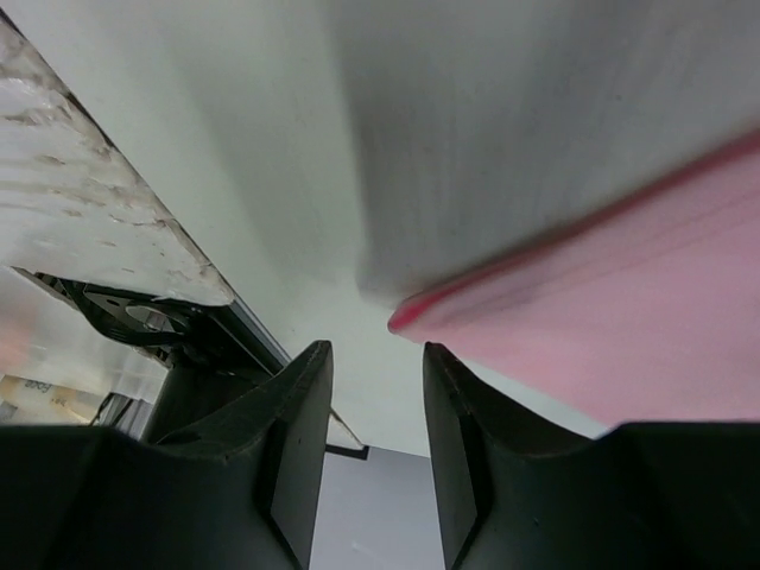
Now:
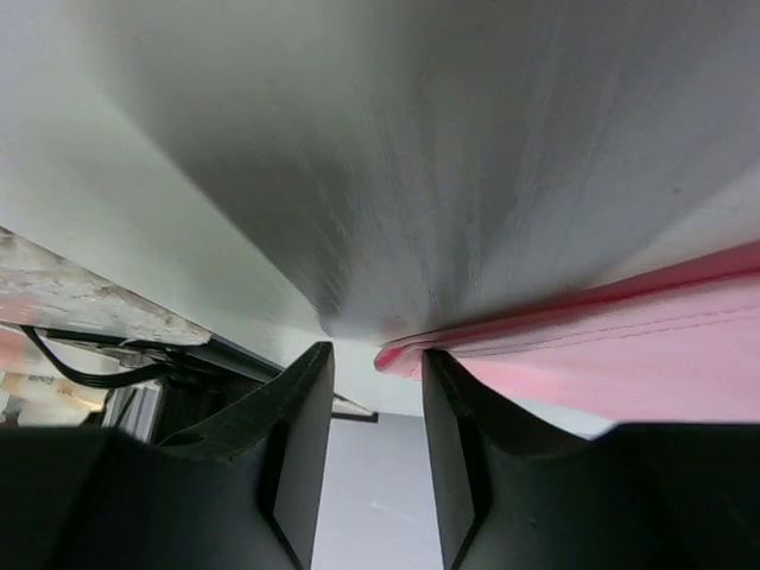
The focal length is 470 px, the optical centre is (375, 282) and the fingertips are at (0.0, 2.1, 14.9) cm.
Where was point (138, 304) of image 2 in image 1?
[185, 243]
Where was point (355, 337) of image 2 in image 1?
[373, 294]
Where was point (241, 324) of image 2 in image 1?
[266, 281]
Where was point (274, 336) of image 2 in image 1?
[293, 298]
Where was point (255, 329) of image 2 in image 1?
[278, 288]
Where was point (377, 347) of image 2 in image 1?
[391, 309]
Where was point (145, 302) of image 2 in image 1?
[191, 243]
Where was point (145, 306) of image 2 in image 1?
[190, 248]
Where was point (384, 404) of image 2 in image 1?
[375, 436]
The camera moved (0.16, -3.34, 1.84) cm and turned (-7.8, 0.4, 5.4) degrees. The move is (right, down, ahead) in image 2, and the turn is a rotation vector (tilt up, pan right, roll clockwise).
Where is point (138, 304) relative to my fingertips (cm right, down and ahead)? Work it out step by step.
Match in image 1: (185, 243)
Lens distortion: small
With the camera's turn undone = (185, 243) rotated by (7.8, -0.4, -5.4) degrees = (172, 196)
Parallax in y = 196 − 304 = -108 px
Pixels from centre = 196 − 282 = -86 px
Depth = (focal length × move down − pixels from centre × move ahead) / parallax = (470 × (-3.34) − (-86) × 1.84) / (-108) = (-1569.8 − (-158.24)) / (-108) = -1411.56 / (-108) = 13.1 cm
Right of the camera = (x − centre x) × depth / focal length = (138 − 375) × 13.1 / 470 = -6.6 cm
Down from the camera = (y − centre y) × depth / focal length = (304 − 282) × 13.1 / 470 = 0.6 cm
Offset = (right, down, depth) − fingertips = (-6.6, 0.6, 13.1) − (0.0, 2.1, 14.9) = (-6.6, -1.5, -1.8) cm
If I closed now, would that point be between the fingertips? no
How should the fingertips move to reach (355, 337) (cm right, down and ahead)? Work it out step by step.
Match in image 1: (373, 294)
Lens distortion: small
With the camera's turn undone = (373, 294) rotated by (7.8, -0.4, -5.4) degrees = (368, 230)
Parallax in y = 230 − 337 = -107 px
Pixels from centre = 230 − 282 = -52 px
Depth = (focal length × move down − pixels from centre × move ahead) / parallax = (470 × (-3.34) − (-52) × 1.84) / (-107) = (-1569.8 − (-95.68)) / (-107) = -1474.12 / (-107) = 13.8 cm
Right of the camera = (x − centre x) × depth / focal length = (355 − 375) × 13.8 / 470 = -0.6 cm
Down from the camera = (y − centre y) × depth / focal length = (337 − 282) × 13.8 / 470 = 1.6 cm
Offset = (right, down, depth) − fingertips = (-0.6, 1.6, 13.8) − (0.0, 2.1, 14.9) = (-0.6, -0.5, -1.1) cm
If I closed now, would that point be between the fingertips? maybe
